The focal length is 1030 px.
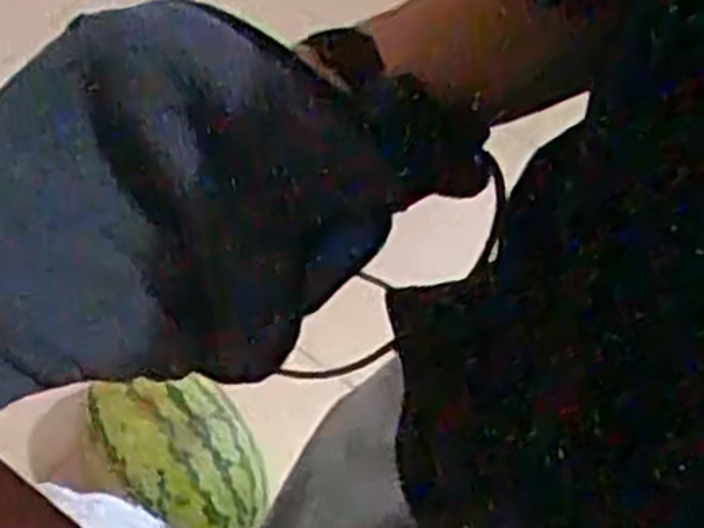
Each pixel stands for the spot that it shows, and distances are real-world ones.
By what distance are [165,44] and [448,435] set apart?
0.307 meters

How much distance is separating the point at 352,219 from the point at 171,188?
0.090 metres

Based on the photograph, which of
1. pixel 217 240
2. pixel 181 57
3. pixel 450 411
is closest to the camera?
pixel 181 57

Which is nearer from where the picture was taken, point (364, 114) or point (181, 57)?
point (181, 57)

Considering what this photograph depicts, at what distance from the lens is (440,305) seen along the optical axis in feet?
1.965

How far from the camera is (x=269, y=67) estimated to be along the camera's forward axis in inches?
16.49

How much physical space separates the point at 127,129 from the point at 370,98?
11.3 cm

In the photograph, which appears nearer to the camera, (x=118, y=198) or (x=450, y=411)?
(x=118, y=198)

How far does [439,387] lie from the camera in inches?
23.69

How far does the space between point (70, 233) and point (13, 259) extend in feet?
0.084

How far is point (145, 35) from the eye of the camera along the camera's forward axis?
1.238 feet

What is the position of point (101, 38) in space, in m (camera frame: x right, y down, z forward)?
(-0.091, -0.082, 0.368)

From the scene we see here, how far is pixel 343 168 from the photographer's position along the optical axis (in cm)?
46.2

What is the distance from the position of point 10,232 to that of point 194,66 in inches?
3.84

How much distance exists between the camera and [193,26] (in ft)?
1.281

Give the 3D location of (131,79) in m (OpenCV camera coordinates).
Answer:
(-0.083, -0.070, 0.381)

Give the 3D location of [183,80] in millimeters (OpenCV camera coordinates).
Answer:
(-65, -71, 397)

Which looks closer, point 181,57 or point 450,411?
point 181,57

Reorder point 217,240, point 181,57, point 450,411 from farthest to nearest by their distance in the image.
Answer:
1. point 450,411
2. point 217,240
3. point 181,57

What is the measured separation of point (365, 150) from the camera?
0.464m

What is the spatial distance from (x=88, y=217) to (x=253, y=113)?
0.080 metres

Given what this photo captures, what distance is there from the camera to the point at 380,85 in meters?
0.458

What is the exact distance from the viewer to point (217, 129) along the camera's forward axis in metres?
0.420
